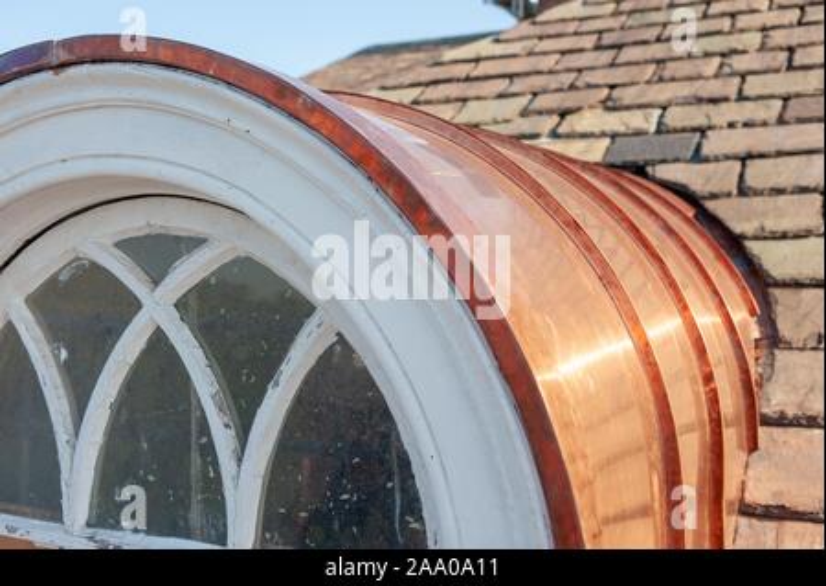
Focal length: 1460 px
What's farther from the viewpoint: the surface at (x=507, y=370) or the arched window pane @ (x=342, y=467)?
the arched window pane @ (x=342, y=467)
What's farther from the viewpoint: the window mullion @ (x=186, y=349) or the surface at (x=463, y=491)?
the window mullion @ (x=186, y=349)
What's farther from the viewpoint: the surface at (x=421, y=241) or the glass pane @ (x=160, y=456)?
the glass pane @ (x=160, y=456)
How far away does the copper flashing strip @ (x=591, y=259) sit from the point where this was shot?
about 2.04m
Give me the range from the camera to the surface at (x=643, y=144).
about 3.34m
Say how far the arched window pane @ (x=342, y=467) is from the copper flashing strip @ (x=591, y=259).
about 0.46m
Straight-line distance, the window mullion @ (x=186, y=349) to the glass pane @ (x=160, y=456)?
about 0.18m
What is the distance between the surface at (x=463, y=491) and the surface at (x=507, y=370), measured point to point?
about 0.18m
